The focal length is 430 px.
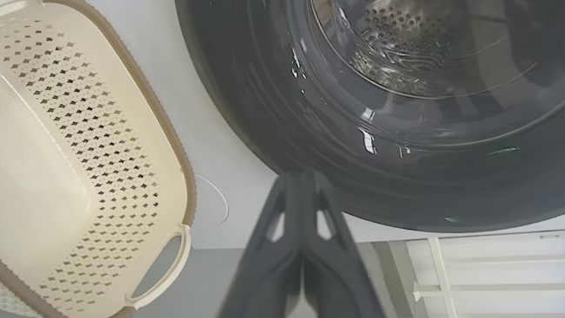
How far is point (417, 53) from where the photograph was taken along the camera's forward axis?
1.280 ft

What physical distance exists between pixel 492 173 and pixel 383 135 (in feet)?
0.361

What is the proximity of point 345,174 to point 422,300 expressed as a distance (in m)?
1.632

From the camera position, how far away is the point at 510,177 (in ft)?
1.288

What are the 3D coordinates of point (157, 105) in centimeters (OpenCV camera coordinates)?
(-13.7, -5.9, 47.1)

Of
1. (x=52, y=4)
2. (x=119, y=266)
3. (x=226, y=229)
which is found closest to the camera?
(x=52, y=4)

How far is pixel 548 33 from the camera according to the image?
334 millimetres

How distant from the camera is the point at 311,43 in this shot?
0.402 meters

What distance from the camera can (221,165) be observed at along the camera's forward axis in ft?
1.748

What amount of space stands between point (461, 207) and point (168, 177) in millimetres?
324

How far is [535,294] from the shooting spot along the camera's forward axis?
1581 mm

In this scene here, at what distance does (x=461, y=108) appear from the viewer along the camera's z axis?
401 mm

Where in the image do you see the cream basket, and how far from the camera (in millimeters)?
(19, 152), 472 millimeters

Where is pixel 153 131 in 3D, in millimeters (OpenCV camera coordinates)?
(-145, -31, 488)

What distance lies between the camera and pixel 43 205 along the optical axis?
0.493m

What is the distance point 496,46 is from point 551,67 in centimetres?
4.9

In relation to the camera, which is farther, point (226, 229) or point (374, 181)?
point (226, 229)
